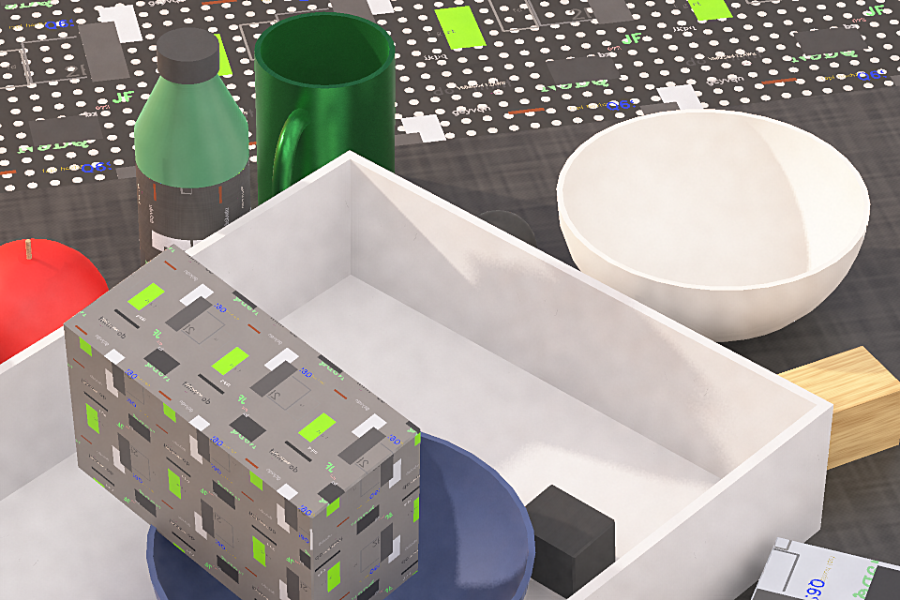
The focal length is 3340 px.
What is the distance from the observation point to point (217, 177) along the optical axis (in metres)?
1.610

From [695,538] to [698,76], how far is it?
2.153 m

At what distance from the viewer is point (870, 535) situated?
1557mm

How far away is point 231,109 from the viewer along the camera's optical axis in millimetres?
1609

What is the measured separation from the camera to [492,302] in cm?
164.1

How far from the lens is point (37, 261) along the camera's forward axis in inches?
63.00

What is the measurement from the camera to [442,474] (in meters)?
1.520

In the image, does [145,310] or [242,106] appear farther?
[242,106]

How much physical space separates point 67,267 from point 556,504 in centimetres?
27.0

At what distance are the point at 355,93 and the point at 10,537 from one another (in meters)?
0.301

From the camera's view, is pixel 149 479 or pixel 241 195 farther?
pixel 241 195

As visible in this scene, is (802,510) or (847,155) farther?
(847,155)

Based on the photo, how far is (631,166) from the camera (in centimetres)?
172.6

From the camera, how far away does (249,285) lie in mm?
1645

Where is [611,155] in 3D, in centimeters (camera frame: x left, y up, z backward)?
(-8.3, 7.5, -171.7)

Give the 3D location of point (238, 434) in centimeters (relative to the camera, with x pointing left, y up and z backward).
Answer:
(8.7, -5.6, -137.9)

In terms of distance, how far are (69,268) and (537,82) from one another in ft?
6.553
